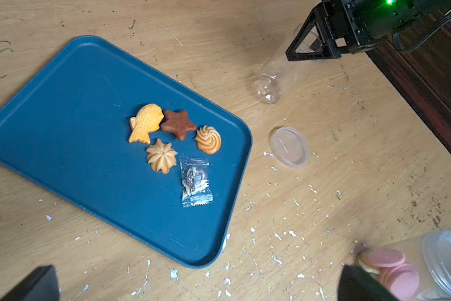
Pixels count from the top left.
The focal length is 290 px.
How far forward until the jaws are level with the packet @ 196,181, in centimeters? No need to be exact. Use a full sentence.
The approach-axis offset between the TCP and the packet @ 196,181 is 24 centimeters.
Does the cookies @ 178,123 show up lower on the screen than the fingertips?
No.
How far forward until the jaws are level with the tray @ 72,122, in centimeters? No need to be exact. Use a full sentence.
The approach-axis offset between the TCP and the tray @ 72,122 is 28 centimeters.
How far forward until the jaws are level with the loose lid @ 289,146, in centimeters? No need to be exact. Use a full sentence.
The approach-axis offset between the TCP and the loose lid @ 289,146 is 35 centimeters.
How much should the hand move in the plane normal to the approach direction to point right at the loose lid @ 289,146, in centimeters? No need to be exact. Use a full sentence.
In the gripper's own frame, pointing the fingers straight at the loose lid @ 289,146 calls for a shift of 16 centimeters to the right and 18 centimeters down.
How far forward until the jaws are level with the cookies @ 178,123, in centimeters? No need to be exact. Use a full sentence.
The approach-axis offset between the TCP and the cookies @ 178,123 is 30 centimeters.
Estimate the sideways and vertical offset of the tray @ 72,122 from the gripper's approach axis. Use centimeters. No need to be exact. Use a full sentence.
In the tool frame, pointing the fingers straight at the tray @ 72,122 calls for a shift of 16 centimeters to the left and 9 centimeters down.
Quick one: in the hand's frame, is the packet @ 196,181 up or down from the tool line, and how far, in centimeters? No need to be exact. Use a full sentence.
The TCP, moving up or down in the end effector's frame to center on the packet @ 196,181, needs to go 16 centimeters down.
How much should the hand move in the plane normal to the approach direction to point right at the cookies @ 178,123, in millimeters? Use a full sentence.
The in-plane displacement from the gripper axis to the cookies @ 178,123 amounts to 19 millimeters to the left and 110 millimeters down.
